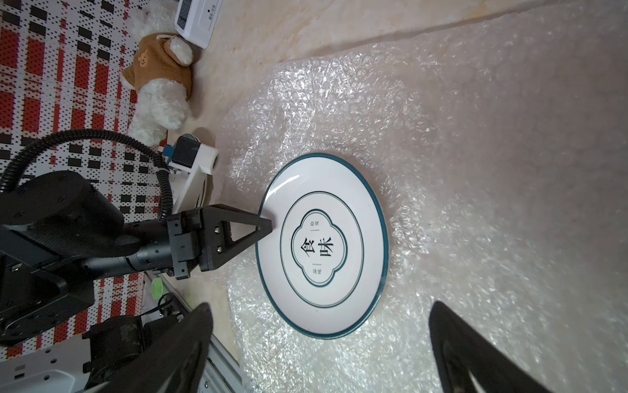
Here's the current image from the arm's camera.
Question: The plate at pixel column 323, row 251: nearer than 72 millimetres to the end effector's fingertips?
Answer: nope

Question: As viewed from the wrist camera, by how much is the bubble wrap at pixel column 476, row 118 above or below the gripper's line in mm? No need to be exact.
Answer: up by 61

Question: how far ahead along the gripper direction is the bubble wrap
Use mm. No need to be exact. Just the number.
Answer: 112

Question: Where does the bubble wrap sit laterally compared with the fingertips in mm? No need to be exact.
Answer: right by 122

